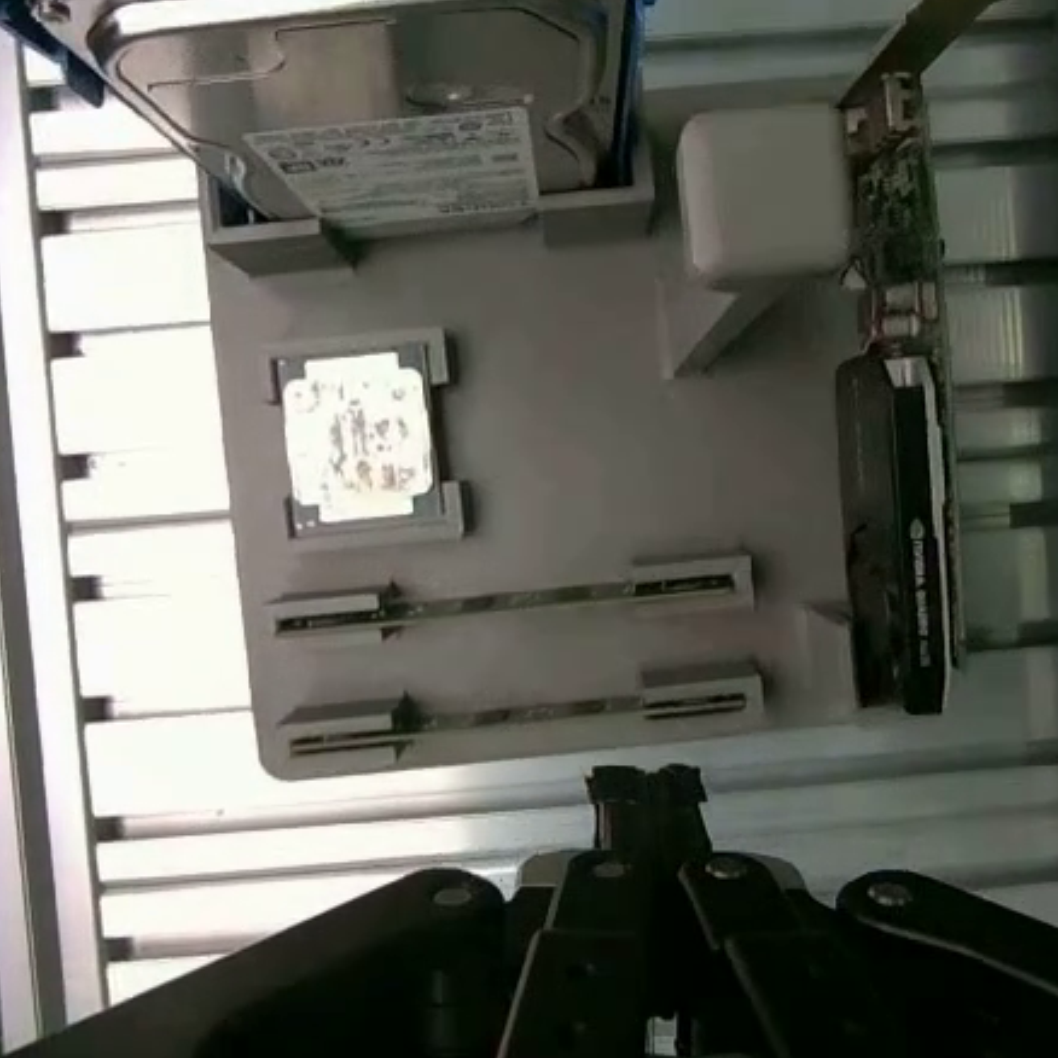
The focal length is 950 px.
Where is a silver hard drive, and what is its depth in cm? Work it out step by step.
Pixel: (421, 95)
Edges: (147, 120), (621, 77)
Size in pixels = sqrt((621 - 147)^2 + (120 - 77)^2) = 476 px
Real size: about 9.9 cm
Depth = focal length * real size / size in pixels = 950 * 9.9 / 476 = 19.8 cm
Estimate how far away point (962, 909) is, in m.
0.098
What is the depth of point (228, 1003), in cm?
8.1
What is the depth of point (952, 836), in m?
0.313
